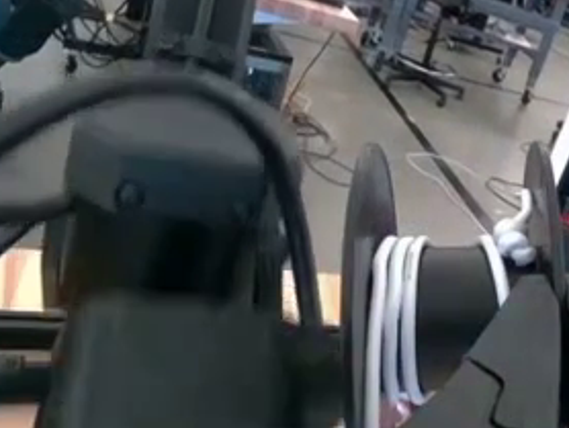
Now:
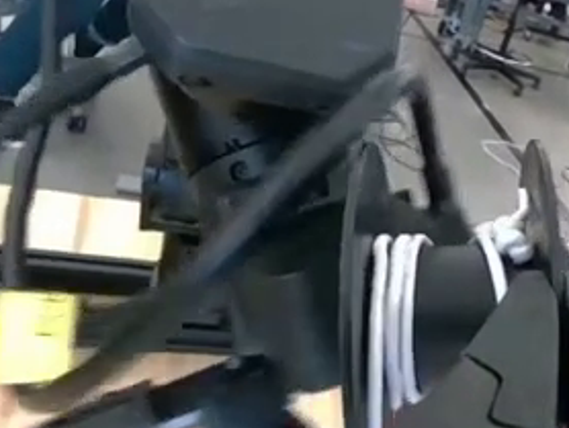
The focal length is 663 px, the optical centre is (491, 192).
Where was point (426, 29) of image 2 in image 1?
[350, 41]
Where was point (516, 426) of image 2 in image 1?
on the gripper
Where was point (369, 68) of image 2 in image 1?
moved
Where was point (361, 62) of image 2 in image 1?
moved
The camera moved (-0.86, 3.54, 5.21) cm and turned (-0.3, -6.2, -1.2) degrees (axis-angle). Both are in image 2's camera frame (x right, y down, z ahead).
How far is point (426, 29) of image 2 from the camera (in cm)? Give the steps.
In image 1: (350, 41)
Lens distortion: small
With the camera's turn undone = (350, 41) rotated by (0.3, 6.2, 1.2) degrees = (427, 38)
Parallax in y = 38 − 29 = 9 px, too small to triangulate
Estimated depth ≈ 524.1 cm
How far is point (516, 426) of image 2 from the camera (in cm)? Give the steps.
In image 1: it moves with the camera, so can't triangulate
Estimated depth ≈ 5.9 cm
